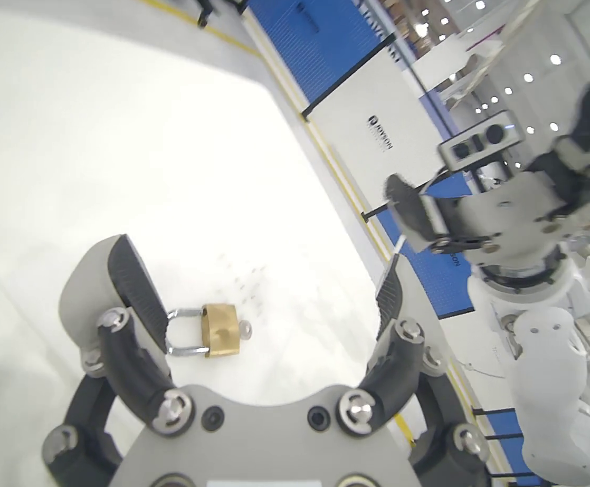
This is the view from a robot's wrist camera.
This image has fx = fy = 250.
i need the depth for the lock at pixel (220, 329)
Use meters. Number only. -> 0.211
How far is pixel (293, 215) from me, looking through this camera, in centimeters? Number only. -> 42.8
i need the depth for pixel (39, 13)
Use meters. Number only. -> 0.849
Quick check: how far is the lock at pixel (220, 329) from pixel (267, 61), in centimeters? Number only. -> 342.3
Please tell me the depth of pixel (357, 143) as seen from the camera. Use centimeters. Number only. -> 296.6
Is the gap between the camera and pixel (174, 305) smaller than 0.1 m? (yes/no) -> no
